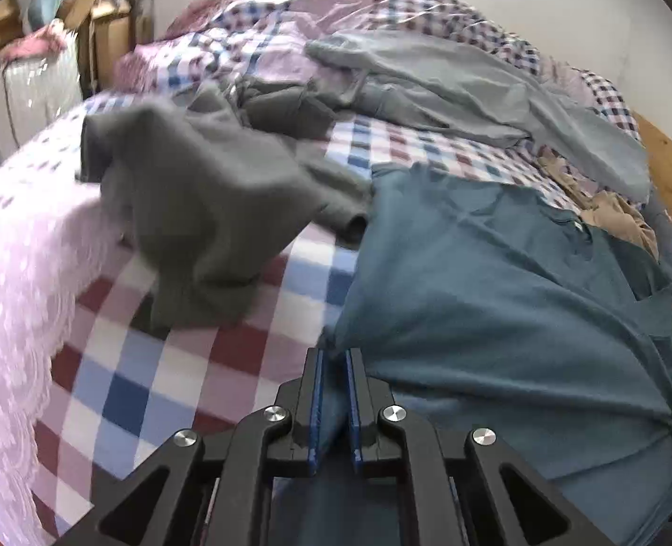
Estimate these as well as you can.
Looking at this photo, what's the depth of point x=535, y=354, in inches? Roughly 5.5 inches
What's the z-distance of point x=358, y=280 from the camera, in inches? Roughly 5.8 inches
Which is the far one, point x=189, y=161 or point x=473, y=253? Point x=473, y=253
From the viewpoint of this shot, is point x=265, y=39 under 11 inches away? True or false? False
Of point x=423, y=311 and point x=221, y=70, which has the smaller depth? Point x=423, y=311
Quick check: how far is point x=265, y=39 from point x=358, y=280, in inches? Roughly 24.1 inches
